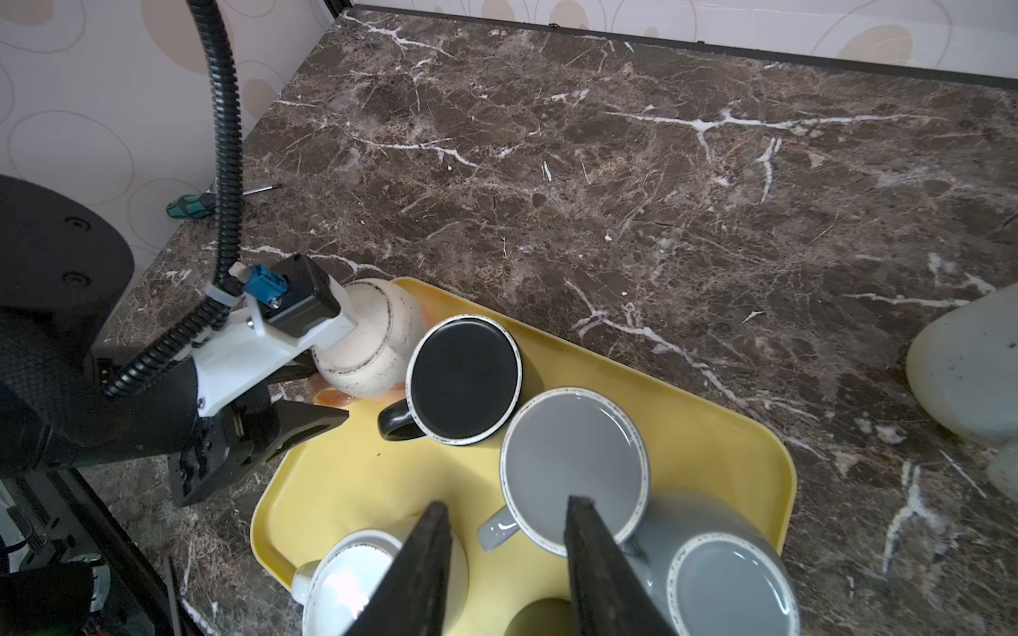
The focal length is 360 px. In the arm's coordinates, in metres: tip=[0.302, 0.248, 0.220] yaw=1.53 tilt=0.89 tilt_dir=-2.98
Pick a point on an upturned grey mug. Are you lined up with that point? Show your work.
Upturned grey mug: at (573, 462)
Where the gripper would land if it went straight down: (550, 497)
Gap right in the image: about 0.012 m
Gap up in the image: about 0.015 m
Image right, in the arm's axes = (cos(yaw), sin(yaw)) = (cos(1.53), sin(1.53)) = (0.041, 0.999)
Image up, in the arm's axes = (-sin(yaw), cos(yaw)) = (-0.999, 0.041)
Move = gap right * image right + gap up * image up = 0.012 * (0.041, 0.999) + 0.015 * (-0.999, 0.041) = (-0.014, 0.013) m
Target = tip + move = (0.302, 0.248) + (-0.014, 0.013) = (0.288, 0.261) m
Length of the move = sqrt((-0.014)^2 + 0.013^2) = 0.019 m
Lined up (within 0.02 m)? 0.019 < 0.02, so yes
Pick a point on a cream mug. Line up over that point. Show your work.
Cream mug: at (366, 343)
Where the gripper would land if it went straight down: (550, 497)
Gap right in the image: about -0.129 m
Gap up in the image: about 0.092 m
Image right, in the arm's axes = (cos(yaw), sin(yaw)) = (cos(1.53), sin(1.53)) = (0.041, 0.999)
Image up, in the arm's axes = (-sin(yaw), cos(yaw)) = (-0.999, 0.041)
Move = gap right * image right + gap up * image up = -0.129 * (0.041, 0.999) + 0.092 * (-0.999, 0.041) = (-0.097, -0.125) m
Target = tip + move = (0.302, 0.248) + (-0.097, -0.125) = (0.205, 0.123) m
Length of the move = sqrt((-0.097)^2 + (-0.125)^2) = 0.158 m
Already lined up (within 0.02 m)? 0.158 >= 0.02, so no
